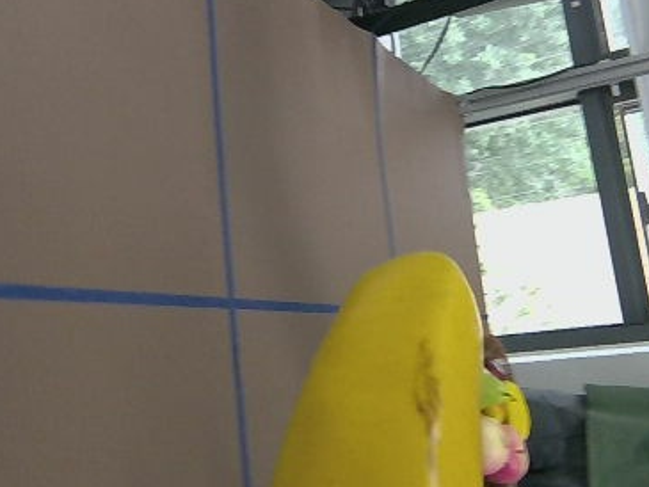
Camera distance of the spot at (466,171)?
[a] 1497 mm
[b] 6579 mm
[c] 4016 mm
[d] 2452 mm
a
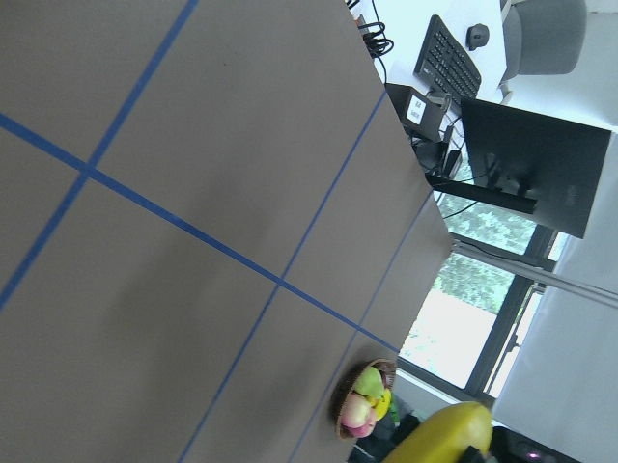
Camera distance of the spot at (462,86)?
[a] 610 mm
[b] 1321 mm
b
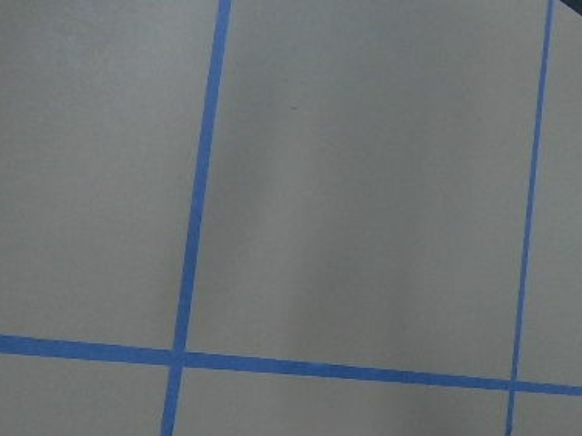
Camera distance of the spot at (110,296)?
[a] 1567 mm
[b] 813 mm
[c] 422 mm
c
